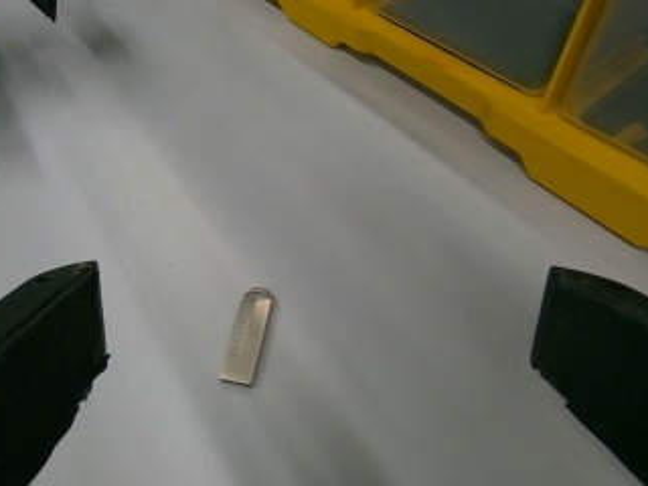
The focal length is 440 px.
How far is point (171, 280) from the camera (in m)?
0.19
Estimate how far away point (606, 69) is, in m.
0.16
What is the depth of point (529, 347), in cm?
15.3
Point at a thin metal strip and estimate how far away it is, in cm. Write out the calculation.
Location: (256, 302)
Endpoints: (235, 381), (260, 287)
Apparent span = √((260 - 235)² + (381 - 287)²) = 97 px
Real span ≈ 3.8 cm
Distance from the camera = focal length · real span / apparent span = 440 · 3.8 / 97 = 17.2 cm
